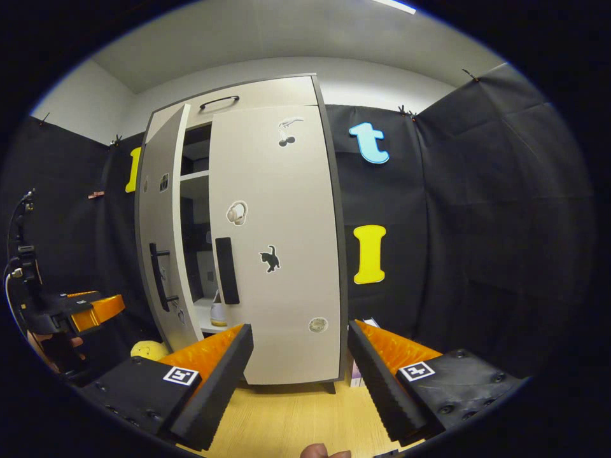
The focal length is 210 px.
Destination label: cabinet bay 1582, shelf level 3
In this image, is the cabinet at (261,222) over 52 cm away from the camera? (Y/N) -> N
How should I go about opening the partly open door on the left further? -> Pull its dark handle gently outward.
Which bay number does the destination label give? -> Bay 1582
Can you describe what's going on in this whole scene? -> A tall pale cabinet with dark edges and stickers stands in front of black curtains, with its left door partly open. Yellow and blue cut-out shapes hang on the curtains, and black and orange gripper parts reach in from the bottom over a light wooden floor.
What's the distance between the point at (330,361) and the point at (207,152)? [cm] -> About 85.3 cm
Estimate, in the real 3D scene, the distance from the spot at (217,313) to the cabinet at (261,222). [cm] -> About 31.2 cm
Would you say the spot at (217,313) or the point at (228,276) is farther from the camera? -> The spot at (217,313)
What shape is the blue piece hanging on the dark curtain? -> It is shaped like a lowercase letter t.
